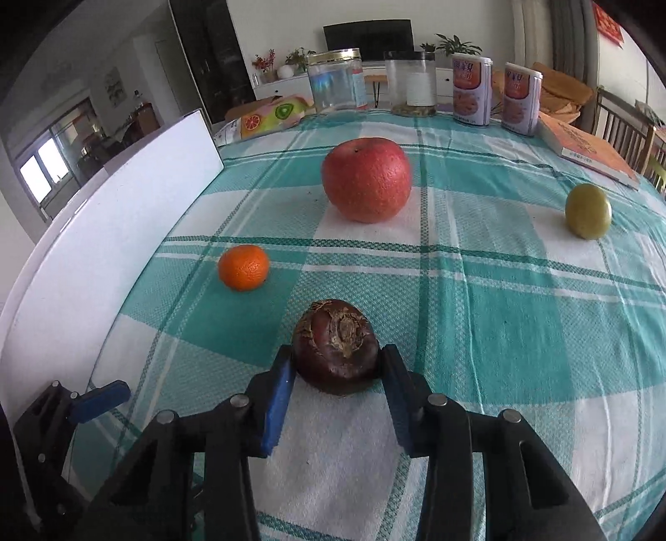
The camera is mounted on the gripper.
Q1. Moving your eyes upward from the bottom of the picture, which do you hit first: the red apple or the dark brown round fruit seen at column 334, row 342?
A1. the dark brown round fruit

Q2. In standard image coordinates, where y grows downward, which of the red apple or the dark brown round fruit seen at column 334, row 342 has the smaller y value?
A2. the red apple

